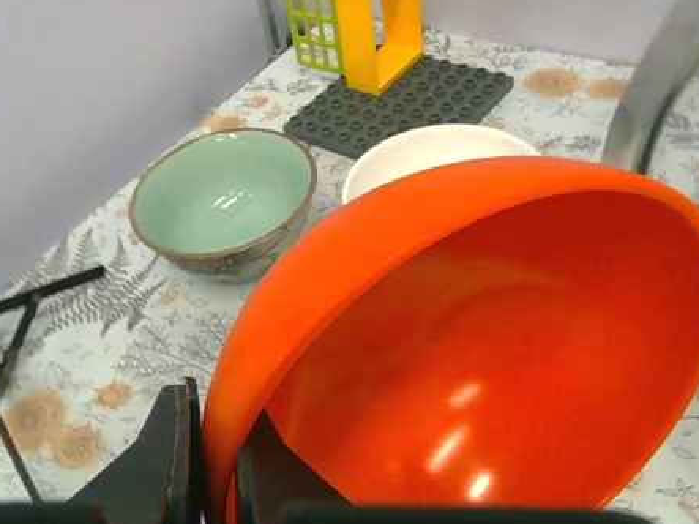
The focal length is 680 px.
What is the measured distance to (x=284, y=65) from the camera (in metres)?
0.63

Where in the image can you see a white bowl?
(415,155)

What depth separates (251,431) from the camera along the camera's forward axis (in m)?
0.10

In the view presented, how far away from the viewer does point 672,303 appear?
0.16 meters

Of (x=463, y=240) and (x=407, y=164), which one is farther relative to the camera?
(x=407, y=164)

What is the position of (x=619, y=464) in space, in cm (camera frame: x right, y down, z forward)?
(6.3, 4.8, 17.1)

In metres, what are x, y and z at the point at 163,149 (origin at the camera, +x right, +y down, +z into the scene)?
(-0.177, -0.108, 0.632)

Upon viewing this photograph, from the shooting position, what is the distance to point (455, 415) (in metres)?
0.18

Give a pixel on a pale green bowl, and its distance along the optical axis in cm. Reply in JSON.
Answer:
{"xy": [221, 198], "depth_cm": 45.9}

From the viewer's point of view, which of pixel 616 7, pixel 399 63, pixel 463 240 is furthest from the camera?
pixel 399 63

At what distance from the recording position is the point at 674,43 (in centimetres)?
28.9

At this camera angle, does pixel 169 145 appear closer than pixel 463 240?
No

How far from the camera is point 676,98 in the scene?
293 mm

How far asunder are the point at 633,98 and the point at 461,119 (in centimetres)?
22.8

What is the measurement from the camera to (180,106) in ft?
2.08

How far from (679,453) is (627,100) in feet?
0.55

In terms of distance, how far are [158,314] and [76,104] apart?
216mm

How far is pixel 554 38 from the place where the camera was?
1.906 feet

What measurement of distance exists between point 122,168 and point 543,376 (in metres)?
0.50

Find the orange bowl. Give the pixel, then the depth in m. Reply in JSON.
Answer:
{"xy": [486, 344], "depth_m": 0.176}
